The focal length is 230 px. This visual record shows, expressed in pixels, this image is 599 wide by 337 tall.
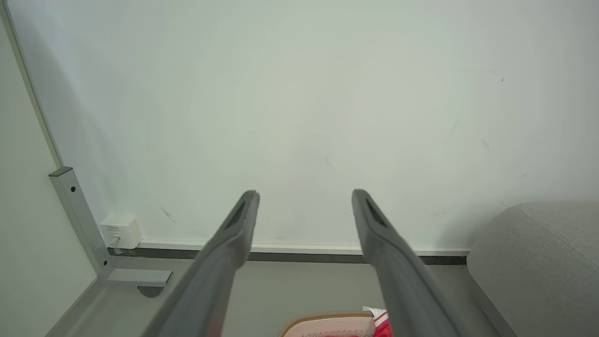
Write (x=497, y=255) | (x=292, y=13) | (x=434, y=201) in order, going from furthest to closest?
(x=434, y=201), (x=497, y=255), (x=292, y=13)

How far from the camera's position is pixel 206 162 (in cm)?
61.9

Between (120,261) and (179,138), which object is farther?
(120,261)

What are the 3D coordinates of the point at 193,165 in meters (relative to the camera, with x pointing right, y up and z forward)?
(-0.291, 0.036, 0.624)

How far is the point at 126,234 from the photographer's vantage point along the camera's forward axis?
26.30 inches

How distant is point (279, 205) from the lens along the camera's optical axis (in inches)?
26.91

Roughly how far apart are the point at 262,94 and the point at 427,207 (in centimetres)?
58.3

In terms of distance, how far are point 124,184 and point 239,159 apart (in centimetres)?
35.2

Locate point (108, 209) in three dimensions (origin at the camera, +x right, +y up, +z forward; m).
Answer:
(-0.588, -0.094, 0.683)

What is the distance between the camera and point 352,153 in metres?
0.613

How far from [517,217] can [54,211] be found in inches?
41.51

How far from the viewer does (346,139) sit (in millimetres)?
595

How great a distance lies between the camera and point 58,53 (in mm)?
496

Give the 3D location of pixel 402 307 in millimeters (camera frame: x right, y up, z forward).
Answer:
(28, -35, 61)

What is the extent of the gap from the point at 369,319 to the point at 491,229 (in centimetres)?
40.7

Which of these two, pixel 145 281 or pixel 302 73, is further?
pixel 145 281

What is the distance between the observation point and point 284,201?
67.8 cm

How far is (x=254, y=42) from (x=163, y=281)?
0.638 meters

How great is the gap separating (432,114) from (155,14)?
0.681 meters

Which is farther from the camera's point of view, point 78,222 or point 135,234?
point 135,234

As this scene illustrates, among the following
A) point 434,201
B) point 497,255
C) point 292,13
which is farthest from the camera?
point 434,201

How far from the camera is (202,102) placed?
1.811 ft

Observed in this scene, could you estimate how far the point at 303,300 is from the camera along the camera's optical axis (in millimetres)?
652
